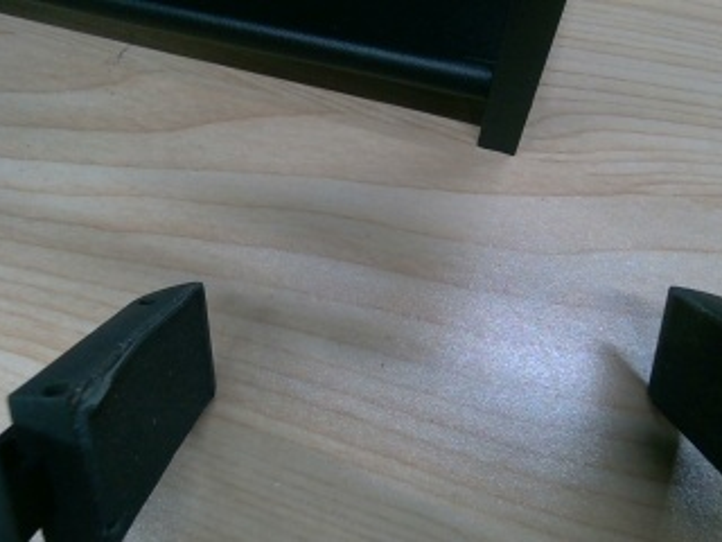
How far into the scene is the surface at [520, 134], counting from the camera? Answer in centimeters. 14.7 cm.
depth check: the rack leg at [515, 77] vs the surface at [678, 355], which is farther The rack leg at [515, 77].
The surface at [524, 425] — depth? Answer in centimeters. 11.9 cm.
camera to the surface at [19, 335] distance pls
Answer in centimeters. 13.0 cm.
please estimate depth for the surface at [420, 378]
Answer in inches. 5.0 in.
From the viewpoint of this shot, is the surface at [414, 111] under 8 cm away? No.
